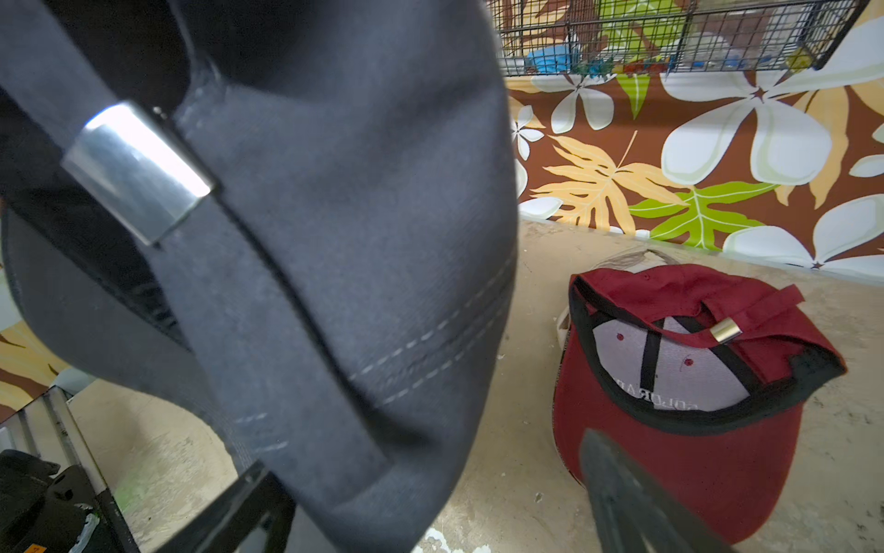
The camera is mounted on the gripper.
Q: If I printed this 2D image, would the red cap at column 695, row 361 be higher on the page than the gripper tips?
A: Yes
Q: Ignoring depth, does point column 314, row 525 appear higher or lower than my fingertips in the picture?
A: Lower
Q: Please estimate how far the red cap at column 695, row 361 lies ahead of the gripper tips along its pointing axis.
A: Roughly 8.0 inches
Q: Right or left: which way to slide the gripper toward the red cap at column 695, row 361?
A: Right
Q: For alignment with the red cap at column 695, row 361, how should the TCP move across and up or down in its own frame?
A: 10.9 inches right, 5.5 inches down
